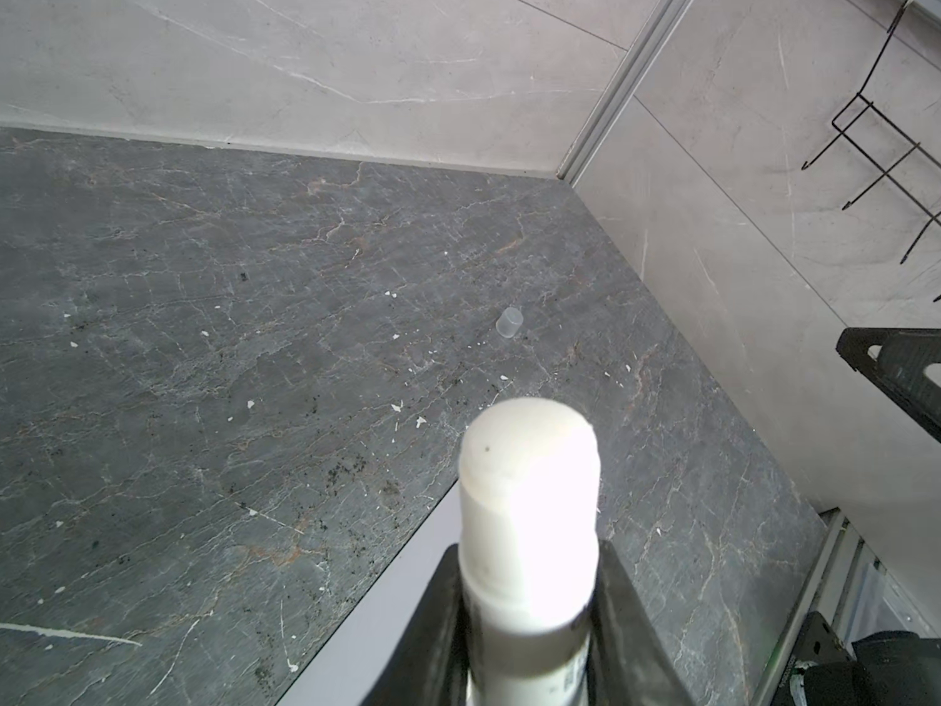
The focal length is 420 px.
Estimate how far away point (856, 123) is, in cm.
55.6
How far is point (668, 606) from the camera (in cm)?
40.4
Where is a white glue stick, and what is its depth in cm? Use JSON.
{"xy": [529, 447], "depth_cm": 6.4}
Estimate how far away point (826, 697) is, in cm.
38.5
